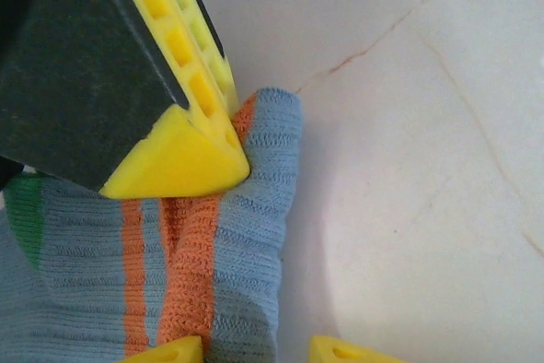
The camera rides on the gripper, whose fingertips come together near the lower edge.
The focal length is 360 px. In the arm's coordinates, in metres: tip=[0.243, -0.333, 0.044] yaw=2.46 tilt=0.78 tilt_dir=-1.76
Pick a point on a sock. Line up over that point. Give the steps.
Sock: at (75, 280)
Going straight down, the gripper lands at: (264, 352)
Offset right in the picture ≈ -0.086 m
Offset up in the picture ≈ 0.023 m
Picture right, in the arm's axes = (cos(yaw), sin(yaw)) = (cos(2.46), sin(2.46)) = (-0.777, 0.630)
Picture up, in the arm's axes = (-sin(yaw), cos(yaw)) = (-0.630, -0.777)
Move = offset right * picture right + offset up * picture up = -0.086 * (-0.777, 0.630) + 0.023 * (-0.630, -0.777) = (0.052, -0.072) m
New position = tip + move = (0.243, -0.333) + (0.052, -0.072) = (0.295, -0.405) m
Length of the move = sqrt(0.052^2 + (-0.072)^2) = 0.089 m
Lined up already (within 0.02 m)? 0.089 >= 0.02, so no
